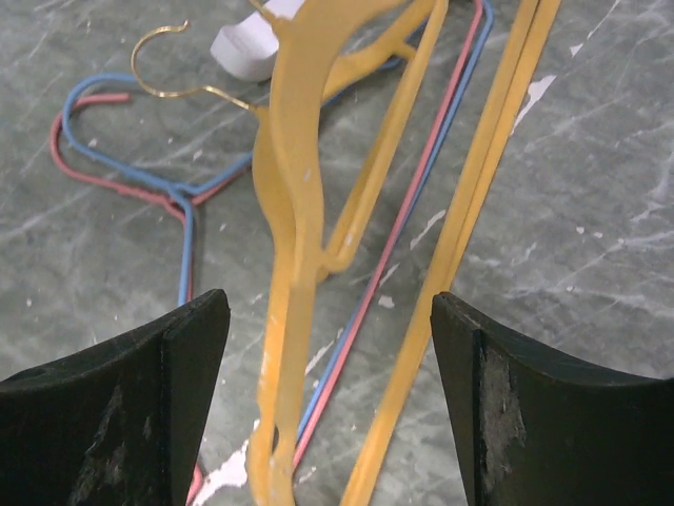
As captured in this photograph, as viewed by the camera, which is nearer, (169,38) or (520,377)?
(520,377)

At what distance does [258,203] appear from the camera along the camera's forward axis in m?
0.247

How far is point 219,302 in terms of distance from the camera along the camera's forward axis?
141 millimetres

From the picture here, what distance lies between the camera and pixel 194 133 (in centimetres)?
25.5

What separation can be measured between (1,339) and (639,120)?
1.320 ft

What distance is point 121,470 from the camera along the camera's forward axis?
84 millimetres

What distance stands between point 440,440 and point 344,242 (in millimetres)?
119

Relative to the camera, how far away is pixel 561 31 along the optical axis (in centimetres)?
26.2

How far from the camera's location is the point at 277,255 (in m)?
0.231

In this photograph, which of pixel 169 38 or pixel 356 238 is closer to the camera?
pixel 356 238

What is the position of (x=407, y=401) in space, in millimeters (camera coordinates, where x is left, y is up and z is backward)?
(-34, -83, -227)

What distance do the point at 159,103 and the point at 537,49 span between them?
0.241m

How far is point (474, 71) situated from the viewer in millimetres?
259

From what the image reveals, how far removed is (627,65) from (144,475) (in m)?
0.324

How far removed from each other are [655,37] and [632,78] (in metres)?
0.033

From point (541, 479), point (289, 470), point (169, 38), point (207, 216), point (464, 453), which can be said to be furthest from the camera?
point (169, 38)

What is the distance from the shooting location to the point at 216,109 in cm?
25.8

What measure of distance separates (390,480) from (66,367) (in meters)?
0.190

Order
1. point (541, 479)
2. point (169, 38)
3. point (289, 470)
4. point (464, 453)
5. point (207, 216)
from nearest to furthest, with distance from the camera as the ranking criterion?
point (541, 479)
point (464, 453)
point (289, 470)
point (207, 216)
point (169, 38)

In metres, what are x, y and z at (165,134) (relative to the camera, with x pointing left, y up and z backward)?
(0.111, 0.072, -0.256)

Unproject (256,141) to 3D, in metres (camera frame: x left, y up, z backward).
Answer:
(0.050, 0.061, -0.232)

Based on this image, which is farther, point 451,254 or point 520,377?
point 451,254

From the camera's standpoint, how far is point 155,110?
259mm
